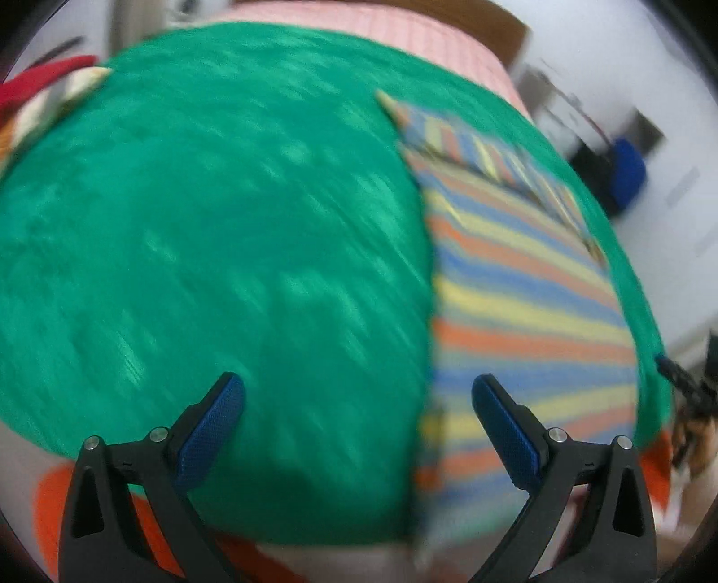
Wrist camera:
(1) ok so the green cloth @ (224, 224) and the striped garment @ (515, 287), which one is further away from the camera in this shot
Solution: striped garment
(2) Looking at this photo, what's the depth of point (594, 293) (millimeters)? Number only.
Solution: 247
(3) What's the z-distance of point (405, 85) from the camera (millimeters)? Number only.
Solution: 409
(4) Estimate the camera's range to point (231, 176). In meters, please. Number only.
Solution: 0.168
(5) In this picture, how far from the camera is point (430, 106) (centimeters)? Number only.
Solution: 37.7
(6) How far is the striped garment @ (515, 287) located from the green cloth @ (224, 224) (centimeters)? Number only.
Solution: 21.6
